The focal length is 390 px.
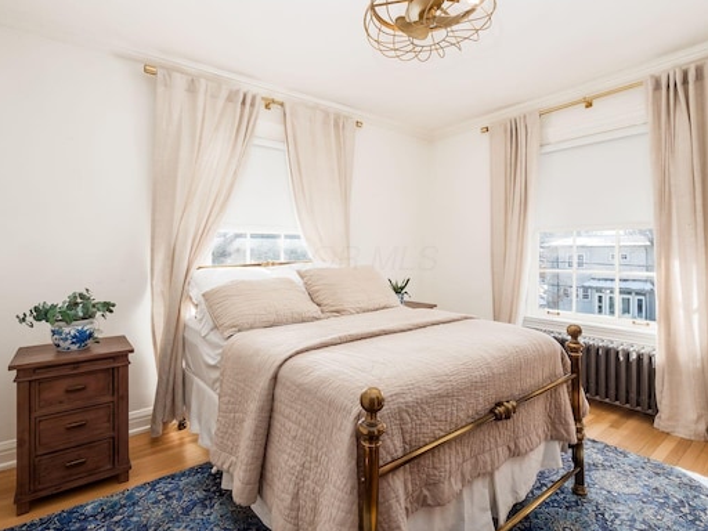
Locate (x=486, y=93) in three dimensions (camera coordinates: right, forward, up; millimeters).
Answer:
(1123, 3296, 1469)

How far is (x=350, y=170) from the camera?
11.9ft

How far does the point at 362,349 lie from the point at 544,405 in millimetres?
907

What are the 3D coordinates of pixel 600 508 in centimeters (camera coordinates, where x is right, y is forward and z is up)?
(115, 185, -113)

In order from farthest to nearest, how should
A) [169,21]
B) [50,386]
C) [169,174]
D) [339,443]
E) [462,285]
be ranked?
[462,285]
[169,174]
[169,21]
[50,386]
[339,443]

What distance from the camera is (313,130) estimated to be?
11.0ft

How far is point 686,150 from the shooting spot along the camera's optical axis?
258 centimetres

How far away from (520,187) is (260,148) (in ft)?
7.46

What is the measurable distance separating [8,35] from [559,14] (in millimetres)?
3151

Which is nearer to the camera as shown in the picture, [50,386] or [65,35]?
[50,386]

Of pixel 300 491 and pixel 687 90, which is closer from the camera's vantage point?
pixel 300 491

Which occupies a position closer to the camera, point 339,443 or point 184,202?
point 339,443

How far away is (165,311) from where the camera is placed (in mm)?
2630

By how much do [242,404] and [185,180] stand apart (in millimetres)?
1701

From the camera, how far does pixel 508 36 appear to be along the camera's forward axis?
7.94 ft

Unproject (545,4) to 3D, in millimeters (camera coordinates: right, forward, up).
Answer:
(1049, 2114, 1430)

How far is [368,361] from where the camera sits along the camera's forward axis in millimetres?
1501

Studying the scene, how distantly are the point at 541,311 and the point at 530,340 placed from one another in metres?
1.99

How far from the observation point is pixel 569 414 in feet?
6.21

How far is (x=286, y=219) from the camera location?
3318 millimetres

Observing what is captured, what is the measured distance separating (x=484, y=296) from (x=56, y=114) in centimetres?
369

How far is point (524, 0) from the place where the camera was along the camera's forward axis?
6.82 feet

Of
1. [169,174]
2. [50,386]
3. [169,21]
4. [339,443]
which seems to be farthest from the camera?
[169,174]
